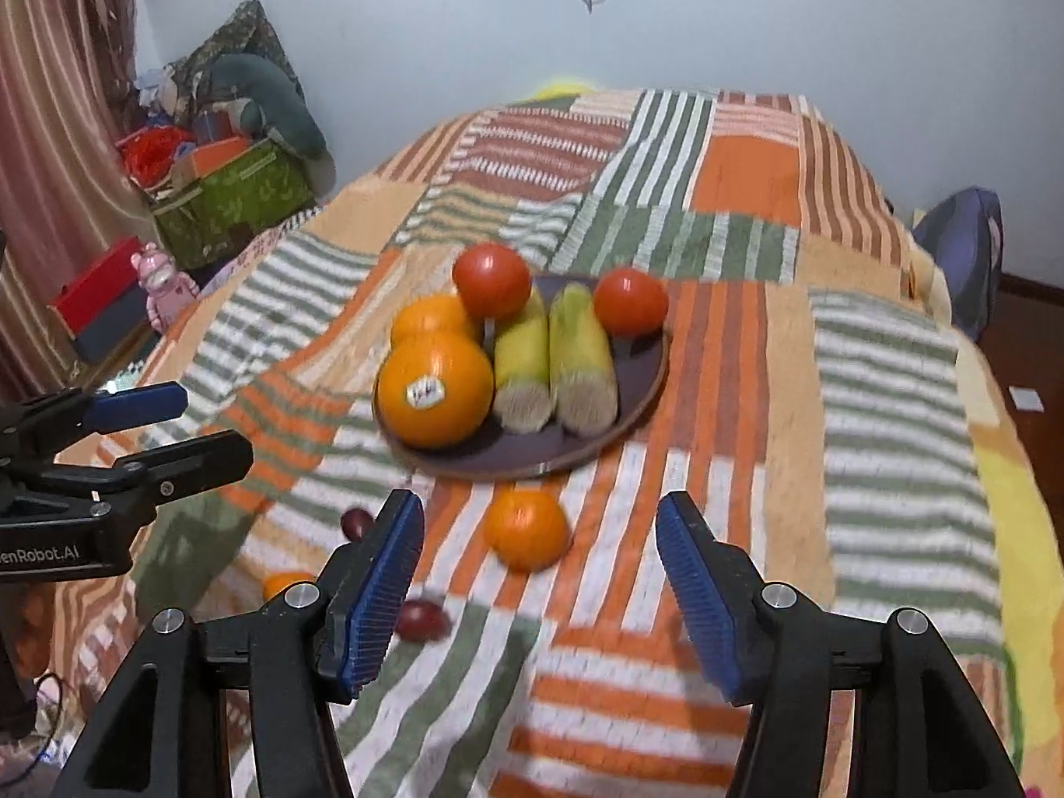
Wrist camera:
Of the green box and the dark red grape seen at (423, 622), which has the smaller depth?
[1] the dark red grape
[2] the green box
[1] the dark red grape
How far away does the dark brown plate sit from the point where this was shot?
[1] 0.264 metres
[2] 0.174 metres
[1] 0.264 metres
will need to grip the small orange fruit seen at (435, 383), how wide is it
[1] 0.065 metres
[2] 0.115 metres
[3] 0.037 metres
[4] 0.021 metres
[1] 0.065 metres
